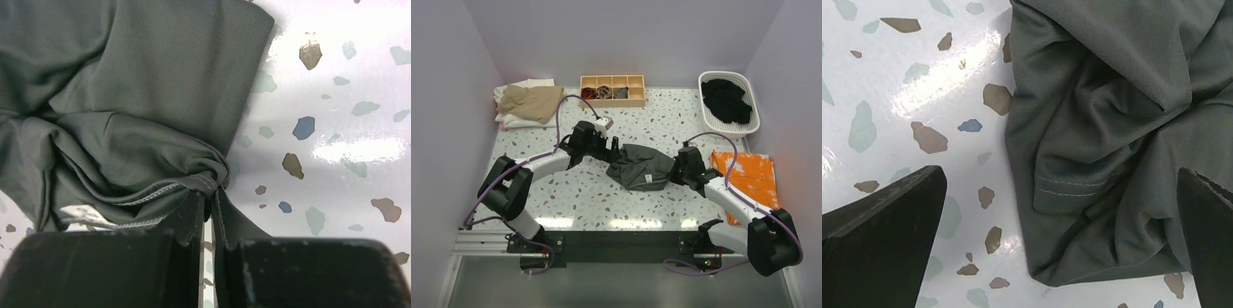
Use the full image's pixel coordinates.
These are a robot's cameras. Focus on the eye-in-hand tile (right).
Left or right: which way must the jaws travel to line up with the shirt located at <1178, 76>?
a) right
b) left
a
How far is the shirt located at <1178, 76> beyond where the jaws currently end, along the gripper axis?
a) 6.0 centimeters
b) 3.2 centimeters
a
